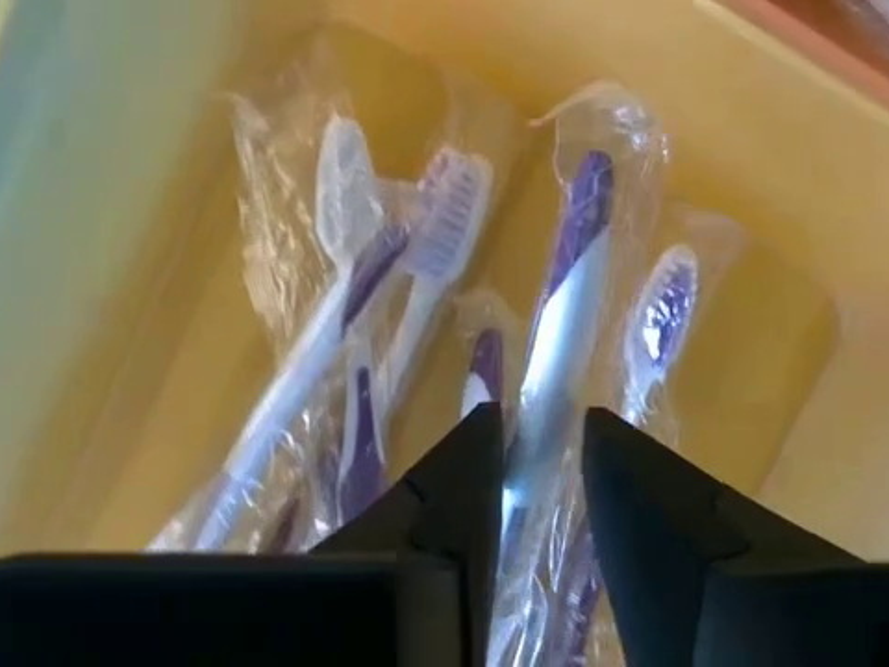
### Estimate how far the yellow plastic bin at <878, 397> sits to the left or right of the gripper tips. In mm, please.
99 mm to the right, roughly.

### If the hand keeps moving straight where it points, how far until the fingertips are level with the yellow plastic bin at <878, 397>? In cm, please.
The yellow plastic bin at <878, 397>: 5.6 cm.

